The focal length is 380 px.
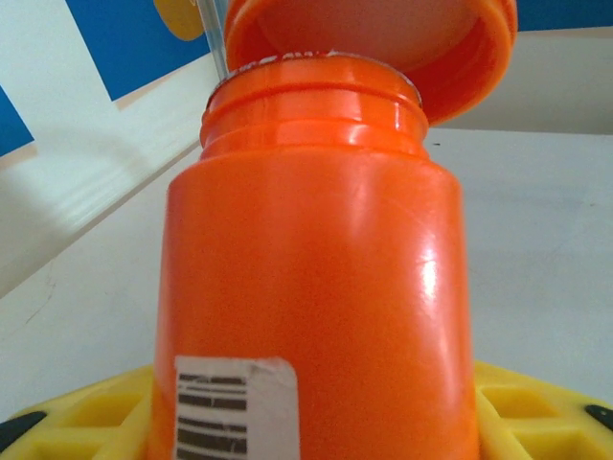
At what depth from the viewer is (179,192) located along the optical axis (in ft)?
0.198

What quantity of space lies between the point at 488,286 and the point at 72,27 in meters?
0.576

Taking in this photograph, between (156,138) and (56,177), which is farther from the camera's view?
(156,138)

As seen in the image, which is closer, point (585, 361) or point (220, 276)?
point (220, 276)

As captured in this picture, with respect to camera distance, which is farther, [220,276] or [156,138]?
[156,138]

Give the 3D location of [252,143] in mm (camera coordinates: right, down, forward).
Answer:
(-8, -13, 56)

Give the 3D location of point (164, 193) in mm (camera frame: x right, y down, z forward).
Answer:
(-214, -54, 564)

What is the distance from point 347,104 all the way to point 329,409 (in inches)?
1.72

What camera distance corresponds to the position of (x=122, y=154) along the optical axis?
1.878 ft

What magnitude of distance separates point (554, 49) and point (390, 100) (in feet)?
2.067

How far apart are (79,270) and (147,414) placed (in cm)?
45.3

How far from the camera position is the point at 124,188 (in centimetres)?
58.6

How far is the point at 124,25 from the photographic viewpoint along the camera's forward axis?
0.543 m

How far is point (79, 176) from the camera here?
0.516 metres

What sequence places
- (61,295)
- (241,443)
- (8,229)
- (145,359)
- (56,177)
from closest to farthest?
(241,443) → (145,359) → (61,295) → (8,229) → (56,177)

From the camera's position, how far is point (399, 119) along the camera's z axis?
6.4 cm

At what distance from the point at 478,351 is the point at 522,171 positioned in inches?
11.44

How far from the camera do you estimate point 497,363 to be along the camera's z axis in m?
0.281

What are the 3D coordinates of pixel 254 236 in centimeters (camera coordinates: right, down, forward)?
(-0.7, 0.1, 5.2)

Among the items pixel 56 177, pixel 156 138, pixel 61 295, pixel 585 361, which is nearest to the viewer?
pixel 585 361

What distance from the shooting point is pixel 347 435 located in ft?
0.159

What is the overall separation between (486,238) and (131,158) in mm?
518

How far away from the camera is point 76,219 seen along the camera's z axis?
520 millimetres
